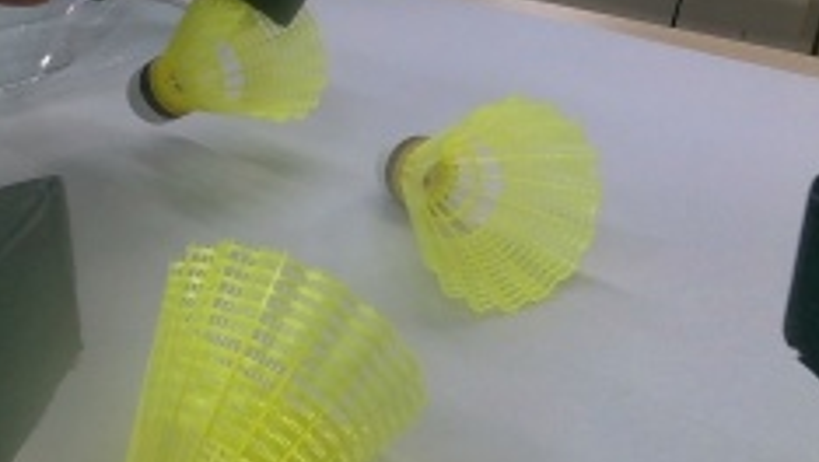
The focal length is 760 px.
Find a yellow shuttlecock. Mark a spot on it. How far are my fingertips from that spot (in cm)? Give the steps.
Where the fingertips would meet: pixel (423, 197), depth: about 11.2 cm
Yellow shuttlecock: pixel (236, 64), depth: about 30.1 cm
Forward = object depth - fingertip depth = 30.1 - 11.2 = 18.9 cm
Right of the fingertips: about -5.9 cm
Down from the fingertips: about -4.1 cm
Total distance = sqrt(forward^2 + right^2 + down^2) = sqrt(18.9^2 + (-5.9)^2 + (-4.1)^2) = 20.2 cm
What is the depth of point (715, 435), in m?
0.188
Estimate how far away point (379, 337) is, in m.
0.151
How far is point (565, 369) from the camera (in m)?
0.209
